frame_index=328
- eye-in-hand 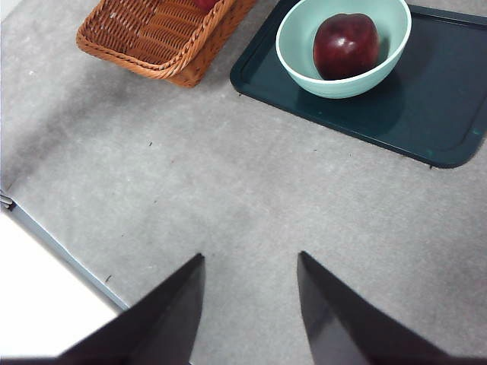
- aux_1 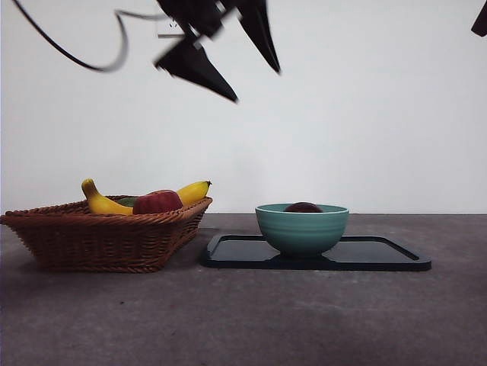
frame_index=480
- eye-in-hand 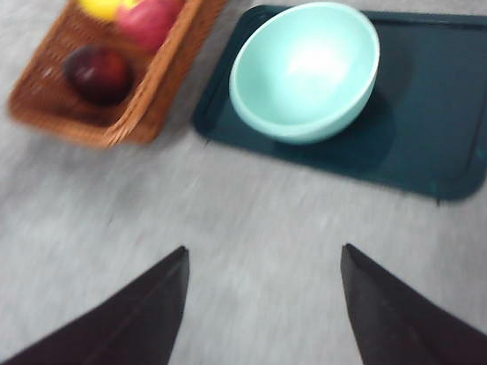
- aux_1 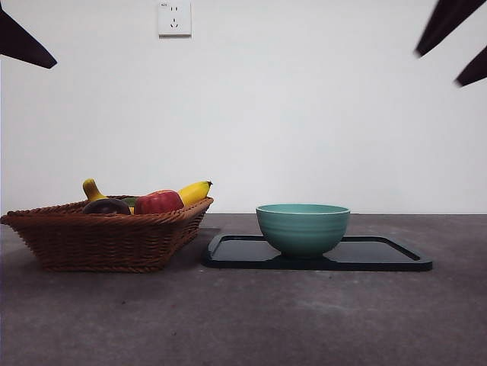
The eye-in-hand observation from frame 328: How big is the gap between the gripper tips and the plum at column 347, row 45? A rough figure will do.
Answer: The plum at column 347, row 45 is 0.26 metres away.
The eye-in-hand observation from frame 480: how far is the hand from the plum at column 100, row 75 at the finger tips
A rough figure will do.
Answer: It's 0.37 metres.
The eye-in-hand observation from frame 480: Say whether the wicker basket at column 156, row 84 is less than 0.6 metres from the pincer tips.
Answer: yes
